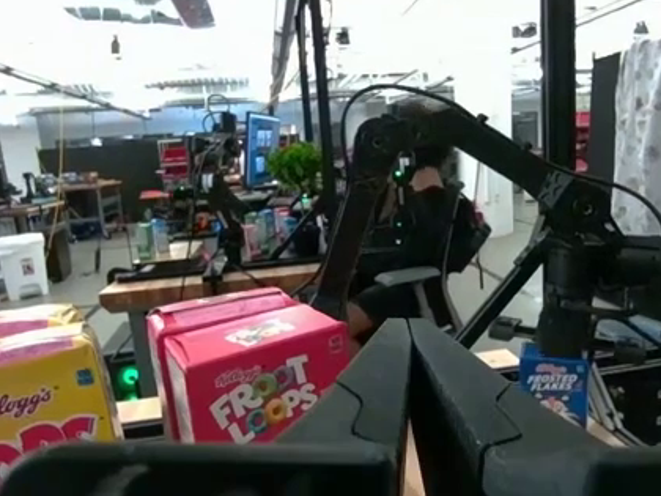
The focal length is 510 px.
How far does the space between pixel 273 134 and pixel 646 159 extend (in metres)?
2.372

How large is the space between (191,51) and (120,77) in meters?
0.725

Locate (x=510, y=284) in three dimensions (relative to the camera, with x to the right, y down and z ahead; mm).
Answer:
(248, 50, 686)

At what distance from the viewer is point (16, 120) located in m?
5.120

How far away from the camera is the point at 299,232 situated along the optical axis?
1.955 meters

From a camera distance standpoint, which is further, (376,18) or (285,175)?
(376,18)

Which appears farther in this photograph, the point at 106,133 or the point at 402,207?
the point at 106,133

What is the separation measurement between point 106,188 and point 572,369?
18.149 ft

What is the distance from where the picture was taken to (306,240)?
1.955 metres

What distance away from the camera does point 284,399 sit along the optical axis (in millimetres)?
219

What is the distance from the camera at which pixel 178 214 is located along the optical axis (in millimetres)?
2101

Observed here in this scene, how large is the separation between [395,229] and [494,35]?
344.0 centimetres

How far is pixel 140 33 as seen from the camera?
4.984 metres

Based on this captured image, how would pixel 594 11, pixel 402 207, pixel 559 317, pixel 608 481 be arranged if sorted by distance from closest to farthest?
1. pixel 608 481
2. pixel 559 317
3. pixel 402 207
4. pixel 594 11

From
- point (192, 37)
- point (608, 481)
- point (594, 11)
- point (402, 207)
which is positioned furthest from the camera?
point (192, 37)

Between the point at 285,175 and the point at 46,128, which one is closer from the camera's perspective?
the point at 285,175

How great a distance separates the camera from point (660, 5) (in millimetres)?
3676

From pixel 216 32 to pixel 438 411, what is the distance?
5.503 metres

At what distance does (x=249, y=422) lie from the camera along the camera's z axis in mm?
214

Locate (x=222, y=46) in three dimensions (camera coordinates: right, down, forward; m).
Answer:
(-1.047, -1.971, 5.079)

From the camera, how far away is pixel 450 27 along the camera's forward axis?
15.444 feet

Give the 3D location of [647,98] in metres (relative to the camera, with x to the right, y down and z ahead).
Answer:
(2.017, -0.952, 3.097)

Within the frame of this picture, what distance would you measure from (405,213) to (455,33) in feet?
11.557
